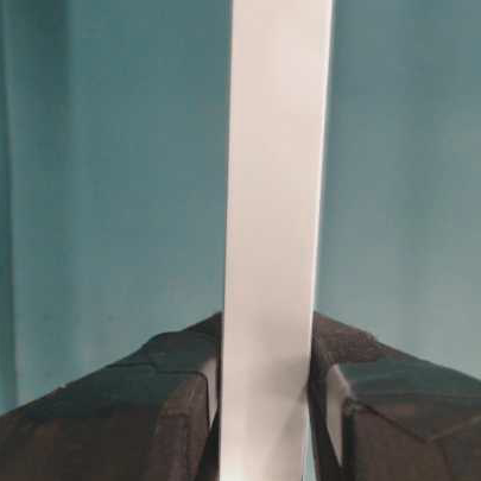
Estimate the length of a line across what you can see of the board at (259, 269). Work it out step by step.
Physical span ≈ 1.4 cm
Edges: (226, 269), (316, 271)
Span in the image = sqrt((316 - 226)^2 + (271 - 269)^2) = 90 px
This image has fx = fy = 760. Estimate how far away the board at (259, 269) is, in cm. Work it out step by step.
Depth = focal length * physical span / span in the image = 760 * 1.4 / 90 = 11.8 cm
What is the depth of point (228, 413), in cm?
12.7
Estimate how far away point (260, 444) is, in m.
0.128
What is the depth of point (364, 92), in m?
0.447
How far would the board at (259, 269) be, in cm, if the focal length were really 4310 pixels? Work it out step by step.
Depth = focal length * physical span / span in the image = 4310 * 1.4 / 90 = 67.0 cm
